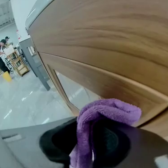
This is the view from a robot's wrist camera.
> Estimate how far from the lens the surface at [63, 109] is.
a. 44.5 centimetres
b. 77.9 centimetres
b
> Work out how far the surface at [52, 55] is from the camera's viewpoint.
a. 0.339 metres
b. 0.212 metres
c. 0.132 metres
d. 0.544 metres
c
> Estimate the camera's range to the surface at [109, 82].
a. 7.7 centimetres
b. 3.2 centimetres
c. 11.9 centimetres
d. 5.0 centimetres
a
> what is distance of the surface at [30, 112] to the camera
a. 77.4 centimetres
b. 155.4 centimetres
a
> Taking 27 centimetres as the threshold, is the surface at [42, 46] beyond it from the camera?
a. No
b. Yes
a
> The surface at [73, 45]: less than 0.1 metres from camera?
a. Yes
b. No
a
